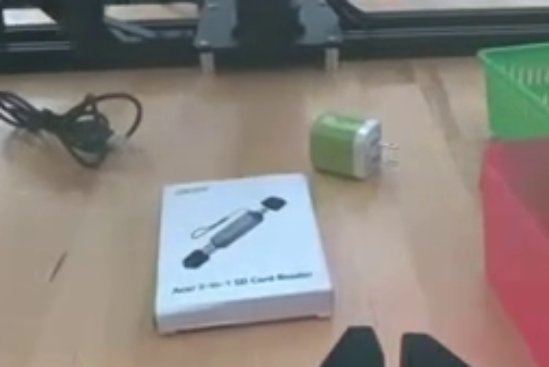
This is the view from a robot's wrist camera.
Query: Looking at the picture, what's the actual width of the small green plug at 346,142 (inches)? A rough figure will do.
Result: 2 in
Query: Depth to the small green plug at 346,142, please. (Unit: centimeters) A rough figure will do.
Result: 44 cm
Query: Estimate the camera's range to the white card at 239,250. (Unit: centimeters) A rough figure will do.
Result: 36 cm
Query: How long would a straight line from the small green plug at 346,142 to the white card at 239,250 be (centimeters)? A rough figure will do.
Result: 12 cm
